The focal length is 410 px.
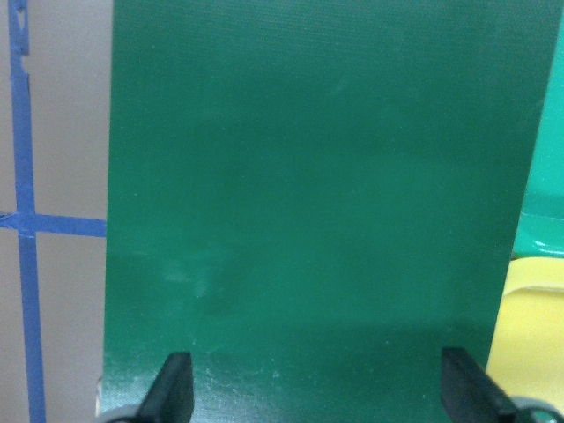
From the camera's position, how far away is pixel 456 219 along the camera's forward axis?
148 millimetres

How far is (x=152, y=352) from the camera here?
0.526 feet

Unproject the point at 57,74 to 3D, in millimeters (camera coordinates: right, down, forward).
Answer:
(-115, -70, 209)

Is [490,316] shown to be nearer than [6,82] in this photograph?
Yes

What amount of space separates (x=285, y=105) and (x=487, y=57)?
7.0 centimetres

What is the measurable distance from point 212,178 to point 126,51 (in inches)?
2.00

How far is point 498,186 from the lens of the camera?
0.145 meters

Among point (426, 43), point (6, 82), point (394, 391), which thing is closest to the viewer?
point (426, 43)

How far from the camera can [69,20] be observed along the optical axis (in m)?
0.203

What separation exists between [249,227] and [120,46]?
0.075 m

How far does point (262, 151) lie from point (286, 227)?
0.029 metres

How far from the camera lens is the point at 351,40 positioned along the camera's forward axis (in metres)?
0.137

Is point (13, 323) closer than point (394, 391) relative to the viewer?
No

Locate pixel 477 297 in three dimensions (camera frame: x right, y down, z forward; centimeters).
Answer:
(7.2, 3.2, 15.3)

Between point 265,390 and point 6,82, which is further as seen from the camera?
point 6,82

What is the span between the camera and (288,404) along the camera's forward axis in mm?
164

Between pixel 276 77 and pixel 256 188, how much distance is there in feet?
0.127

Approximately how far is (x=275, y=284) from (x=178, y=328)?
0.042 meters

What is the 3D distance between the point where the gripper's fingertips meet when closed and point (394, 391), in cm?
3.5

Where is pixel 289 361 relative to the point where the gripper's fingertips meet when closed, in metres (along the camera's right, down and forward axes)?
(-0.010, 0.001, 0.000)

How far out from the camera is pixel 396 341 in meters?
0.158

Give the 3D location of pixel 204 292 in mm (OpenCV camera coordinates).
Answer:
(-30, 31, 155)

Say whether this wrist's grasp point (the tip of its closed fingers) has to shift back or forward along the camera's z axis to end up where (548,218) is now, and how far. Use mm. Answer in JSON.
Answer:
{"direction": "forward", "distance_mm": 53}

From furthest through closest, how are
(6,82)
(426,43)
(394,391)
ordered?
(6,82) > (394,391) > (426,43)

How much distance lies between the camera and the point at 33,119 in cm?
21.4

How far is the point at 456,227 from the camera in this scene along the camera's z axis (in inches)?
5.85

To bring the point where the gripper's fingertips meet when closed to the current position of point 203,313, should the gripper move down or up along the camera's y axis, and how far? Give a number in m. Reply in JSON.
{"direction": "up", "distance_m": 0.019}
